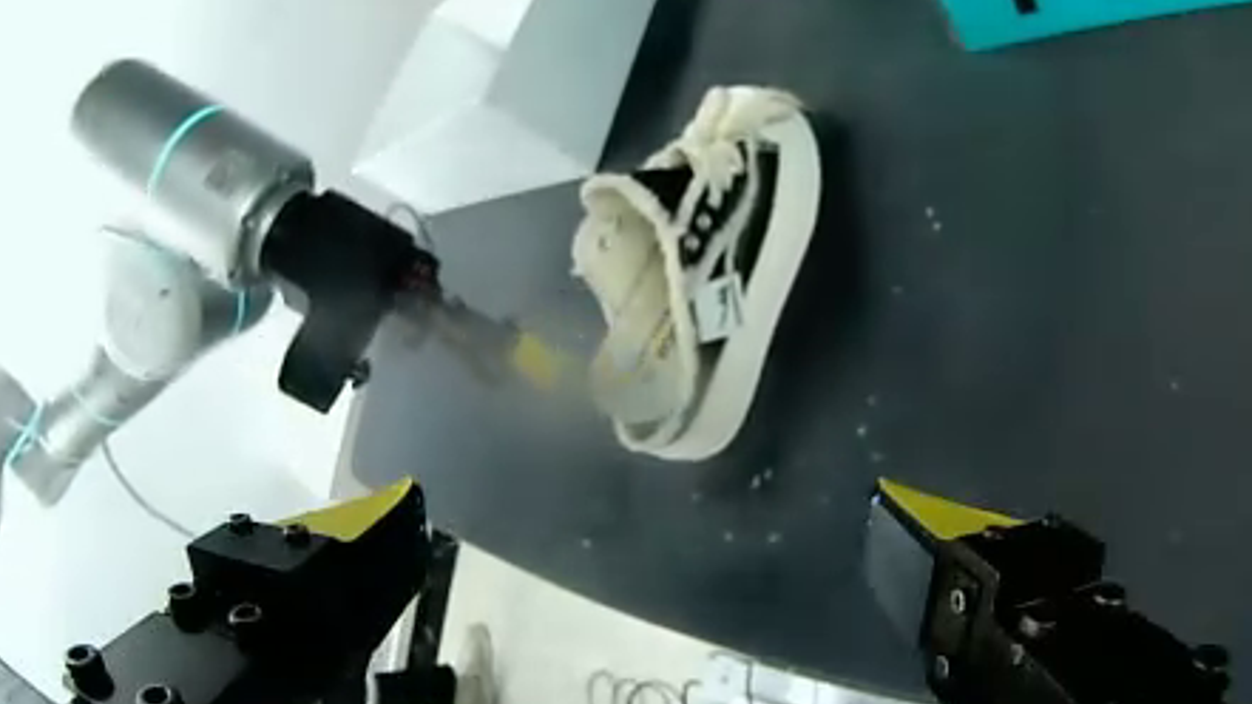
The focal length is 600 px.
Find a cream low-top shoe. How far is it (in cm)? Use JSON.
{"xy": [708, 254], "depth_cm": 34.3}
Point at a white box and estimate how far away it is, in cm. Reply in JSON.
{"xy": [520, 69], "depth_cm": 52.1}
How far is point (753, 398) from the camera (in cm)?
36.4
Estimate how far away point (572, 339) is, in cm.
50.7
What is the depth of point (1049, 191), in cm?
28.0
